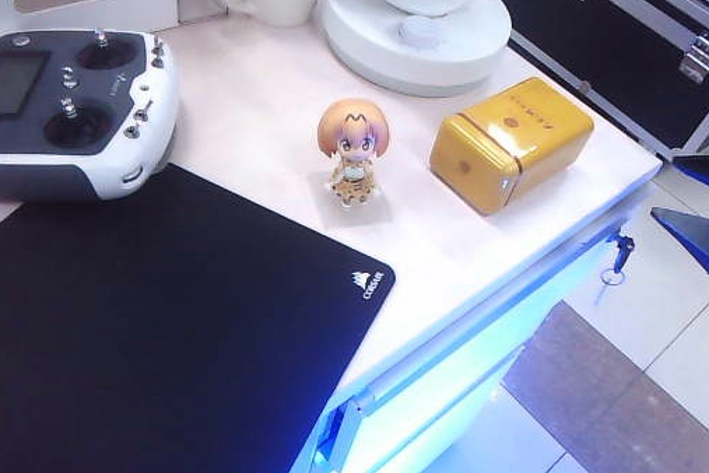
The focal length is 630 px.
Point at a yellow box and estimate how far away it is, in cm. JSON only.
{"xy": [502, 146], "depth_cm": 54.5}
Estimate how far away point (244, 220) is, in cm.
50.8
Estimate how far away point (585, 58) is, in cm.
184.9
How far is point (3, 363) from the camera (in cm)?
39.7
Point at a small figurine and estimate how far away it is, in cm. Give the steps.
Position in the image: (353, 129)
Edge pixels: (353, 100), (353, 203)
Apparent span = 203 − 100 = 103 px
Real span ≈ 8.4 cm
Depth = focal length × real span / apparent span = 630 × 8.4 / 103 = 51.4 cm
